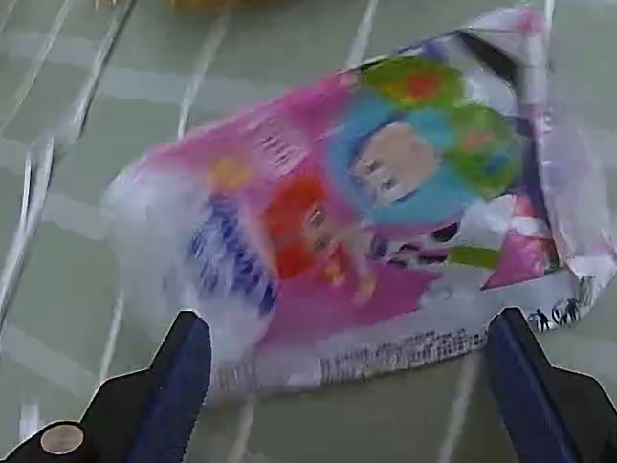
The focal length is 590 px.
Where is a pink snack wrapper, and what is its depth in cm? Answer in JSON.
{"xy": [347, 229], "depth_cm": 12.7}
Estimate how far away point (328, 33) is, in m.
0.165
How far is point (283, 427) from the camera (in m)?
0.131
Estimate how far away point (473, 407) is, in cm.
11.9
